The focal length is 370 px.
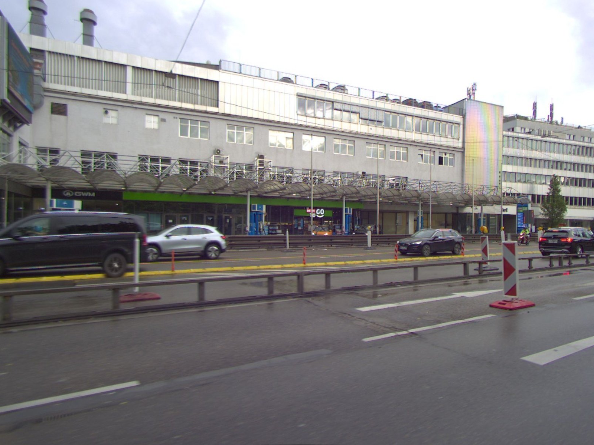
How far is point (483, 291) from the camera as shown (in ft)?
27.3

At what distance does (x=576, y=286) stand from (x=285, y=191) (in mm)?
28663

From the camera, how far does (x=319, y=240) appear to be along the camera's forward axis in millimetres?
27232

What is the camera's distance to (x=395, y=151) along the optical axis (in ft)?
173

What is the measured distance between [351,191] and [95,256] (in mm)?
25199

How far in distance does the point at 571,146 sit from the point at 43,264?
91865 millimetres

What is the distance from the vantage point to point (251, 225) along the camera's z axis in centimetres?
3250

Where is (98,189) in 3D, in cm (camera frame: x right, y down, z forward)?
(-1790, -287, 3338)

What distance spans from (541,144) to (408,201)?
141 ft

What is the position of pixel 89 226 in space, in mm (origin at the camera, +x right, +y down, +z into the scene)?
(-6570, 128, 11731)

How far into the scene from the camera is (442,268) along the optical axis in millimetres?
13058

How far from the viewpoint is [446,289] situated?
8668mm

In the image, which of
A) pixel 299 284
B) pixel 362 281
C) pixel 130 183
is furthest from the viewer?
pixel 130 183

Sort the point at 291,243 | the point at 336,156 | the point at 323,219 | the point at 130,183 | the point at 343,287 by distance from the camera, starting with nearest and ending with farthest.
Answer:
the point at 343,287
the point at 291,243
the point at 130,183
the point at 336,156
the point at 323,219

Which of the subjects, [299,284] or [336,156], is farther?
[336,156]

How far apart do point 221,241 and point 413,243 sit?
414 inches

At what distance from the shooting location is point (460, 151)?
52087 millimetres

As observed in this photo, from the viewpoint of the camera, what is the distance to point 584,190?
2746 inches

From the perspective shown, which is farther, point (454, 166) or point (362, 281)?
point (454, 166)

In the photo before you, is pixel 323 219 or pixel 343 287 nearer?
pixel 343 287

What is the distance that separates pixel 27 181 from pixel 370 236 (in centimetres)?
2786

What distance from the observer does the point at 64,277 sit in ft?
34.5

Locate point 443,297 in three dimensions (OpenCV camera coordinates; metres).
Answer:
(3.06, 1.52, 7.58)
